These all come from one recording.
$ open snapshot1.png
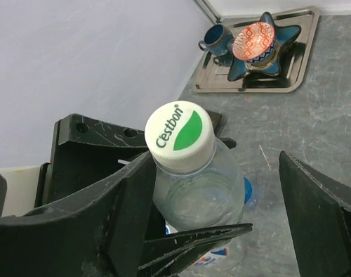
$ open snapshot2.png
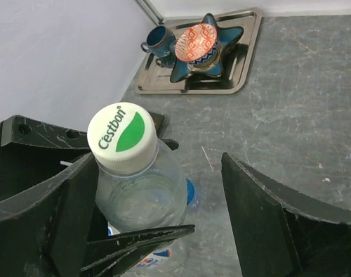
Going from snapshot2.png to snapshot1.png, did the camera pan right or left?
left
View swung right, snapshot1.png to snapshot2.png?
yes
